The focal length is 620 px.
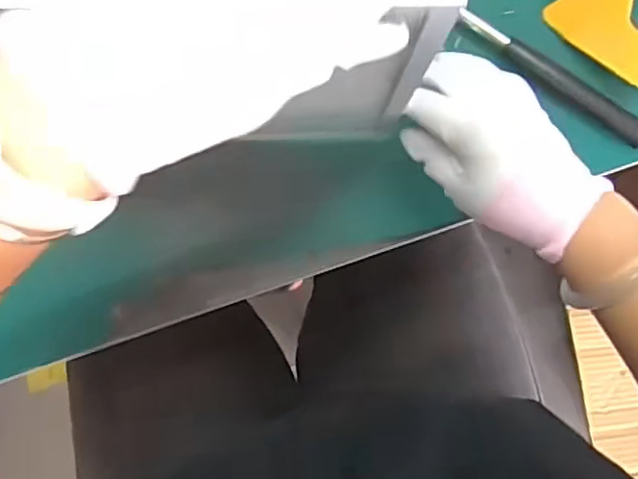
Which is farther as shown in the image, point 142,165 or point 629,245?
point 629,245

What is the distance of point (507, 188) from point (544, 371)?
610 millimetres

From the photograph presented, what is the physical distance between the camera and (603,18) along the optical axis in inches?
19.60

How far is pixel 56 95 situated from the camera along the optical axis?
0.187 m

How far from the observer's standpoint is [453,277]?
2.219 feet

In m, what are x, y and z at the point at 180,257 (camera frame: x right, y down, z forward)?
(-0.105, 0.012, 0.463)

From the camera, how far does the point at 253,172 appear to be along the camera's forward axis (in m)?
0.467

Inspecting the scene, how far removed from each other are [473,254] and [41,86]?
0.555 meters

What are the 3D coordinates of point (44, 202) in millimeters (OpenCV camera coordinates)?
(-92, -13, 201)

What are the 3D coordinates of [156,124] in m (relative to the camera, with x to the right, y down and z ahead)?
(-0.057, -0.041, 0.211)

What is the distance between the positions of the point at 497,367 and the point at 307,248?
10.98 inches

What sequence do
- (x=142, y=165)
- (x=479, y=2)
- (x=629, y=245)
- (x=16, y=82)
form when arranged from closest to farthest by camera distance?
(x=16, y=82), (x=142, y=165), (x=629, y=245), (x=479, y=2)

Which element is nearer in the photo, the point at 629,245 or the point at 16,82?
the point at 16,82

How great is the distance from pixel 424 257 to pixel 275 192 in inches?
10.63

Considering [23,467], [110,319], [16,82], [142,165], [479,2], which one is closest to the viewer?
[16,82]

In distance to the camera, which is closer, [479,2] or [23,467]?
[479,2]

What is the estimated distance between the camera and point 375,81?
1.488 feet

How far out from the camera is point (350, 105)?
18.12 inches

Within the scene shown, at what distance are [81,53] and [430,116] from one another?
0.884ft

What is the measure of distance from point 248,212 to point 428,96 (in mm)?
159

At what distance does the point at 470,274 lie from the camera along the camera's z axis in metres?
0.672

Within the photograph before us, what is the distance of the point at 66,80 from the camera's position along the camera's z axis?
187 millimetres

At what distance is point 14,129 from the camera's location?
0.595 ft
